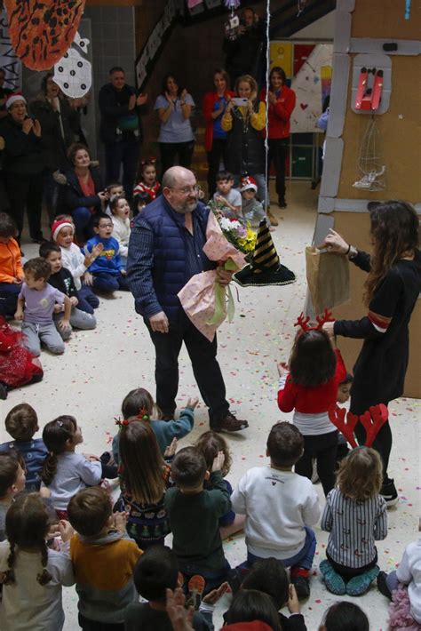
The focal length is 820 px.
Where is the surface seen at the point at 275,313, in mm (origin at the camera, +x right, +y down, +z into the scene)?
(579, -20, 7285)

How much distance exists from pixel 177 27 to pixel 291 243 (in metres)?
4.71

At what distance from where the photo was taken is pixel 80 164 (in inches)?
332

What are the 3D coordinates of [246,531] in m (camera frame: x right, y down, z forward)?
(0.16, 0.99, 3.76)

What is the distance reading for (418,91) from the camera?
5.14 meters

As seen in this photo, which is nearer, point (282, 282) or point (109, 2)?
point (282, 282)

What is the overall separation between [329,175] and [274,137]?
5263mm

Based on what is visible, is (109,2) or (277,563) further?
(109,2)

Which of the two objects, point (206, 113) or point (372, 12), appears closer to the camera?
point (372, 12)

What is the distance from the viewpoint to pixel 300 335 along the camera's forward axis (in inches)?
161

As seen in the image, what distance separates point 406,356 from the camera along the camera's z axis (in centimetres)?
439

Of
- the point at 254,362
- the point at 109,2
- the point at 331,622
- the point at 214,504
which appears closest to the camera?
the point at 331,622

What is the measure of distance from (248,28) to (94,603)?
8652 millimetres

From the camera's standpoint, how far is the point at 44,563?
3.25 meters

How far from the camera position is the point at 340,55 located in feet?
17.0

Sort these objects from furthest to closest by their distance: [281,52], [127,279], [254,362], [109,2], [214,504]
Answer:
[281,52]
[109,2]
[254,362]
[127,279]
[214,504]

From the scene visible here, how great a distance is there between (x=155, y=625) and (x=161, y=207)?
108 inches

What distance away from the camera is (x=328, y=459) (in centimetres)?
436

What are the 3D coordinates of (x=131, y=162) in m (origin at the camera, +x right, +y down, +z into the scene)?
(-0.98, -1.89, 10.14)

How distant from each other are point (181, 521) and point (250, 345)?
10.3 ft

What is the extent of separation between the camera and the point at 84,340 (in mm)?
6766

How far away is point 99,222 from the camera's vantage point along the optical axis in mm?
7715

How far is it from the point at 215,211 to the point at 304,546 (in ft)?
7.60
